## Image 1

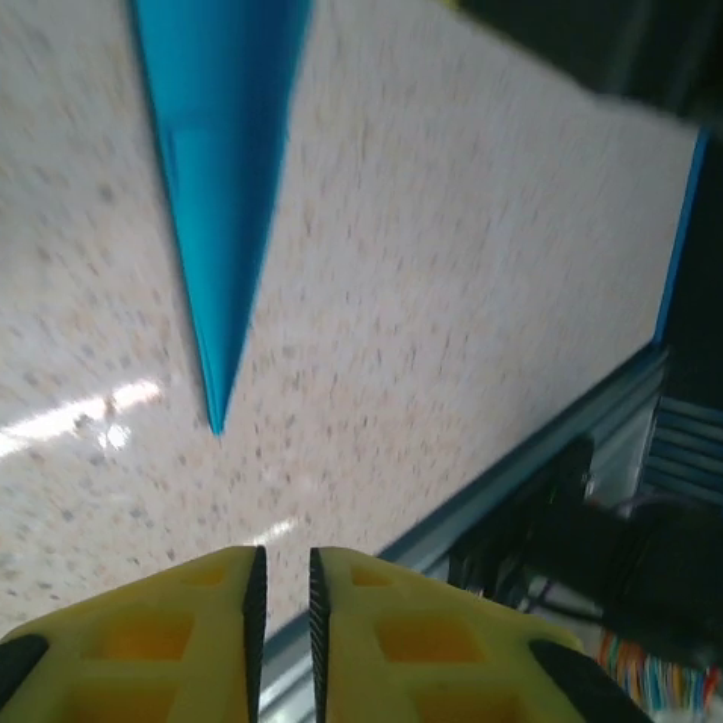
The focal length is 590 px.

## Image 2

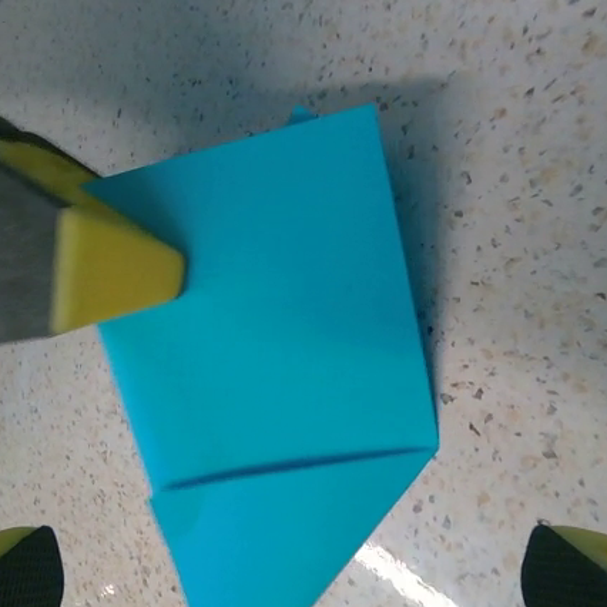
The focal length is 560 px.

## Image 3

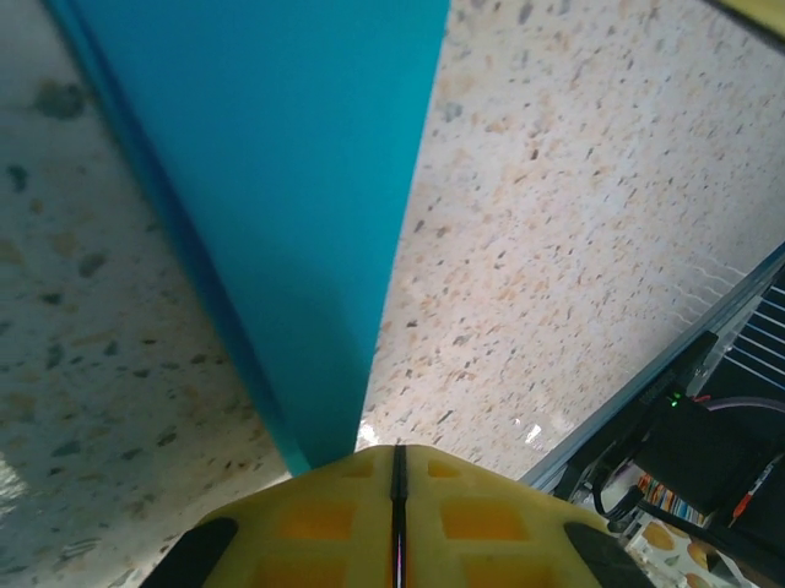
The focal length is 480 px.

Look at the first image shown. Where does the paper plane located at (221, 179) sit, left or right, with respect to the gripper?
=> Confirmed: left.
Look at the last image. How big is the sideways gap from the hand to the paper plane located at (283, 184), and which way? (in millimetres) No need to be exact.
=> 14 mm left, approximately.
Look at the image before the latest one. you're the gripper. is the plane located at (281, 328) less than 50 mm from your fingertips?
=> no
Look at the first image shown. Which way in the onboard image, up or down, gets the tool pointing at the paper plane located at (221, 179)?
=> Up, in the image.
